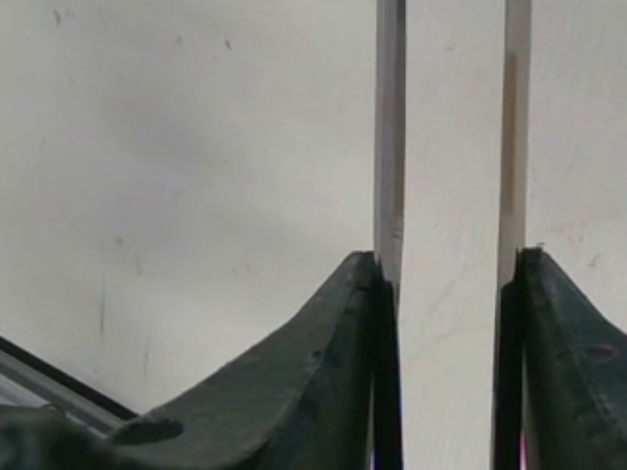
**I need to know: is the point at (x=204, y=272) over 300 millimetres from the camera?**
yes

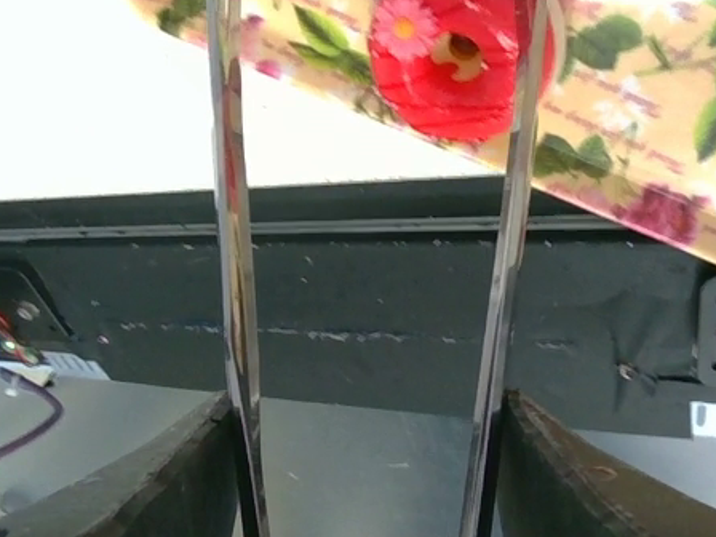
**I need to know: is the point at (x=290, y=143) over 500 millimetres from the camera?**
no

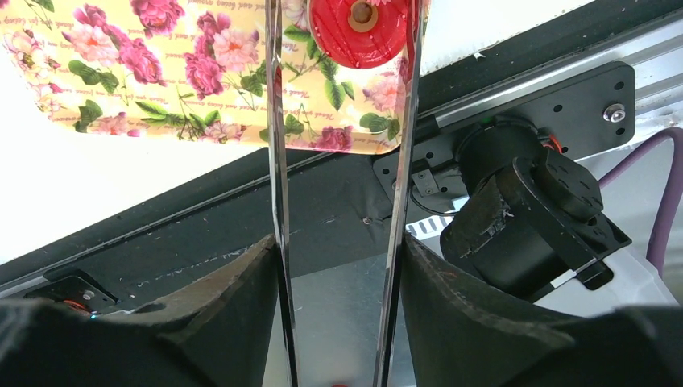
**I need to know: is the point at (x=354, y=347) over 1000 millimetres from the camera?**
no

